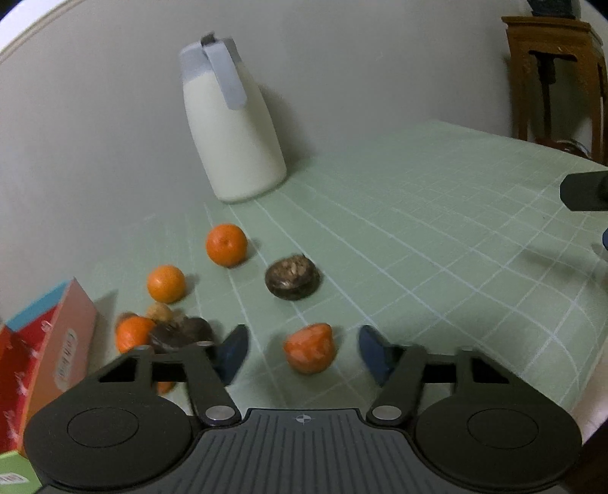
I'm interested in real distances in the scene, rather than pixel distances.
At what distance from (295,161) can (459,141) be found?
325 mm

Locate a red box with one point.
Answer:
(57, 357)

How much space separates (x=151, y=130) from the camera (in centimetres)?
42.4

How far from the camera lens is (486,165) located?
1.101 ft

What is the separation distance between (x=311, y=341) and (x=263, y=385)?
0.142 ft

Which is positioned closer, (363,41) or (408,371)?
(408,371)

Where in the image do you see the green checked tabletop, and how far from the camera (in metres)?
(437, 228), 0.249 metres

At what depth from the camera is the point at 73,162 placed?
1.252 ft

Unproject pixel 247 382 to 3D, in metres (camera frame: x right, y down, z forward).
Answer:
(-0.036, 0.077, 0.170)

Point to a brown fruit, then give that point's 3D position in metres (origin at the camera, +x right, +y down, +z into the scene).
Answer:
(292,282), at (-0.008, 0.014, 0.211)

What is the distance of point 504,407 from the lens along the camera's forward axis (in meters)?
0.053

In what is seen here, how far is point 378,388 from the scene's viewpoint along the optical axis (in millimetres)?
144

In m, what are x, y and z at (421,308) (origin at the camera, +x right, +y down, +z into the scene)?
(0.081, 0.031, 0.181)

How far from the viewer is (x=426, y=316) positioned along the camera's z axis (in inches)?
6.85

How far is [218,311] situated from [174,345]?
65 mm

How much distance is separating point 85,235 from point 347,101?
0.608 metres

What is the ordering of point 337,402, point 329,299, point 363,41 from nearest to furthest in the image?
point 337,402 < point 329,299 < point 363,41

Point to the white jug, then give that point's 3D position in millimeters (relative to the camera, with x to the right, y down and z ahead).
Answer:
(231, 140), at (-101, -174, 370)

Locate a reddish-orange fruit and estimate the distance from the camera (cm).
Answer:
[309,351], 15.8 cm

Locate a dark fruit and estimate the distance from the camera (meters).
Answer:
[181,338], 0.181 meters

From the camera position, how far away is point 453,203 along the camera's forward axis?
276 millimetres

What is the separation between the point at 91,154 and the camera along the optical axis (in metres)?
0.393

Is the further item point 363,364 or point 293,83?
point 293,83
